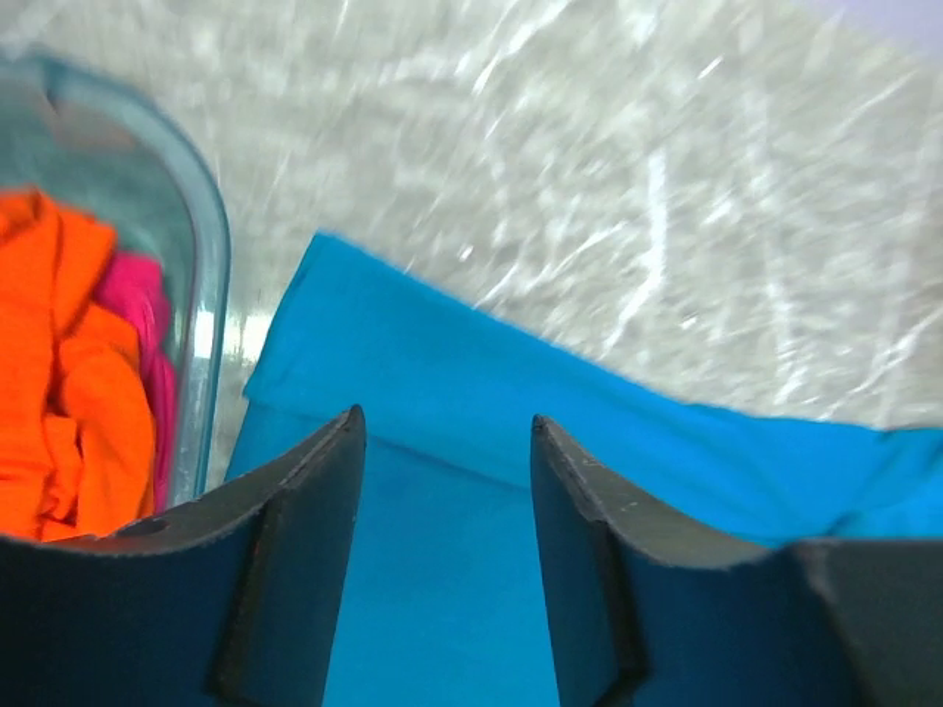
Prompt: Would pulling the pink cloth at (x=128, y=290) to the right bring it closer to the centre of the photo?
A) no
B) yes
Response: B

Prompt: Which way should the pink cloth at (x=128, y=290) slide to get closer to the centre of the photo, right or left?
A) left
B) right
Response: B

